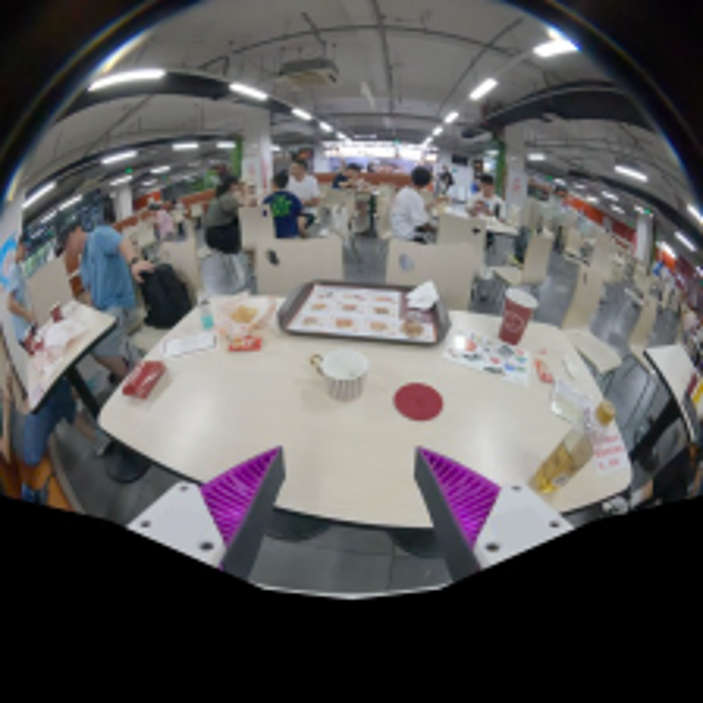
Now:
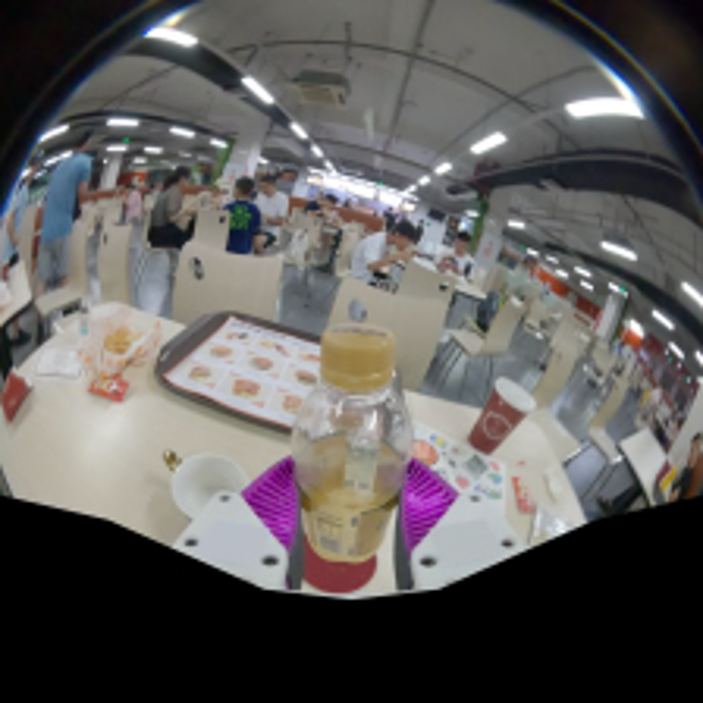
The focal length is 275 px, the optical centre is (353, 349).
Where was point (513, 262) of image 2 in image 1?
[545, 193]
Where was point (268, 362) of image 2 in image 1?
[353, 306]
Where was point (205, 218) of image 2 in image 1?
[247, 215]
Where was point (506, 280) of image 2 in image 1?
[541, 213]
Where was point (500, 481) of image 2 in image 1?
[524, 362]
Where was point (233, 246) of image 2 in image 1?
[282, 233]
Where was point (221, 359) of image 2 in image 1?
[320, 310]
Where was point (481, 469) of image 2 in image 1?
[509, 353]
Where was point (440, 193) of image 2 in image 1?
[457, 138]
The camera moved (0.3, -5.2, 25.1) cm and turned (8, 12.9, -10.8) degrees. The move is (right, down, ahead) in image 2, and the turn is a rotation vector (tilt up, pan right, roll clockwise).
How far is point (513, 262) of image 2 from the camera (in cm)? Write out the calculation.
Same point in image 1: (545, 193)
Lens distortion: too large to triangulate
Estimated depth ≈ 638.0 cm
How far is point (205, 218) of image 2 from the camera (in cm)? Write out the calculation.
Same point in image 1: (247, 215)
Lens distortion: too large to triangulate
Estimated depth ≈ 176.2 cm
